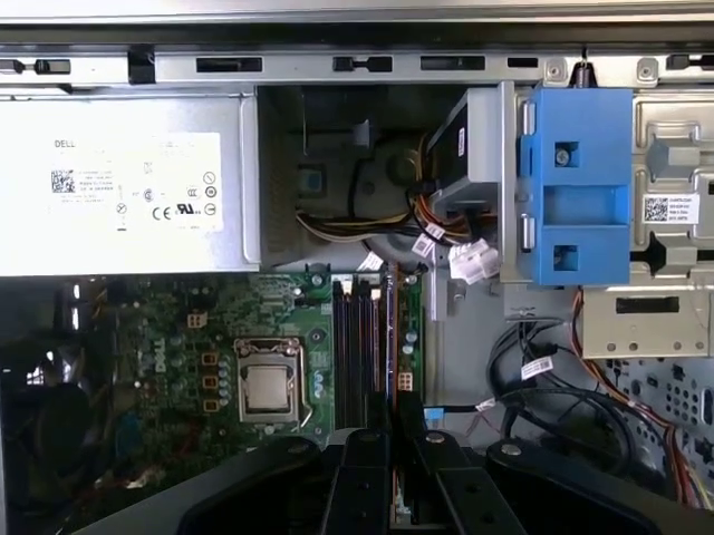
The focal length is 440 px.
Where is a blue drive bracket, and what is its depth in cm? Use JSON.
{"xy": [575, 184], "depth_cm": 18.2}
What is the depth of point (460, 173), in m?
0.209
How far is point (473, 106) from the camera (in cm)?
19.1
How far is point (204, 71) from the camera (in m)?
0.181
